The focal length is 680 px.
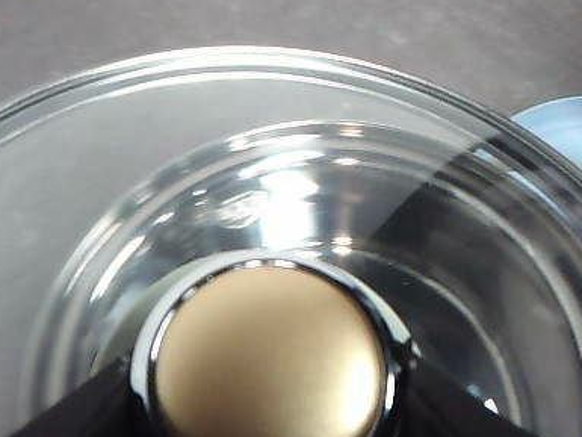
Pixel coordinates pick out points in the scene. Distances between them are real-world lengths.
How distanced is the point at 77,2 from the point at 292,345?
583 millimetres

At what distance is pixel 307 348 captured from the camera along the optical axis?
4.21 inches

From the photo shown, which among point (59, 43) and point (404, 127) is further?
point (59, 43)

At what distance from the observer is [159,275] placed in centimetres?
17.4

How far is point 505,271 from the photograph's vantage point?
0.572 ft

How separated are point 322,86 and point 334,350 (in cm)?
9.8

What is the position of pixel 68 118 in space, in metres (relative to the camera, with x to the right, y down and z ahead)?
(-0.060, -0.027, 0.183)

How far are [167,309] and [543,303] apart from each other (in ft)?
0.337

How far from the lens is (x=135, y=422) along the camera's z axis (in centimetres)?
11.2

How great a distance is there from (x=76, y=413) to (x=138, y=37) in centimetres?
53.1

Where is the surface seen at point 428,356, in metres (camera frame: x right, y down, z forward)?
(0.034, 0.034, 0.168)

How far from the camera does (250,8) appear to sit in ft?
1.973

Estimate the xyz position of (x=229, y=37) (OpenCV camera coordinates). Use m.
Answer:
(-0.053, -0.154, 0.583)

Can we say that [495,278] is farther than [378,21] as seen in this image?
No

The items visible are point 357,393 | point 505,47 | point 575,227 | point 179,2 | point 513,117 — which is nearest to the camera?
point 357,393

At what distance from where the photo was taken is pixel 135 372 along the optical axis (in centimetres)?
11.2

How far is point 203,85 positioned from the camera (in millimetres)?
194

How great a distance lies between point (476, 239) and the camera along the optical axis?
176mm

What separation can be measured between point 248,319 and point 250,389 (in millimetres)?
11

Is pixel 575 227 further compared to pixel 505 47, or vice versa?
pixel 505 47

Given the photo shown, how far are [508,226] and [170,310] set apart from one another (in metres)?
0.099

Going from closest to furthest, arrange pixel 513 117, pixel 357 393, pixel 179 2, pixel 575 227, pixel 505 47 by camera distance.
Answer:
pixel 357 393 → pixel 575 227 → pixel 513 117 → pixel 505 47 → pixel 179 2

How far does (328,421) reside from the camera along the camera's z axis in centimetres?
10.3
